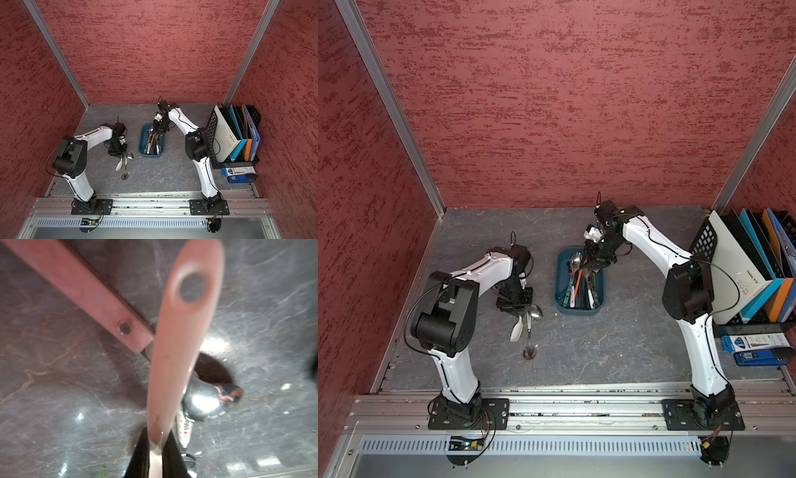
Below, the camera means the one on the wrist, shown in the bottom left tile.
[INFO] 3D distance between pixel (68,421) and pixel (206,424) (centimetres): 12.0
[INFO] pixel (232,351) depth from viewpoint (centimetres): 8.5
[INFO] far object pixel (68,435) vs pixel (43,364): pixel (68,435)
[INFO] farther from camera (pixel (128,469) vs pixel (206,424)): pixel (206,424)
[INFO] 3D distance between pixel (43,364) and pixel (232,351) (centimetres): 11.1
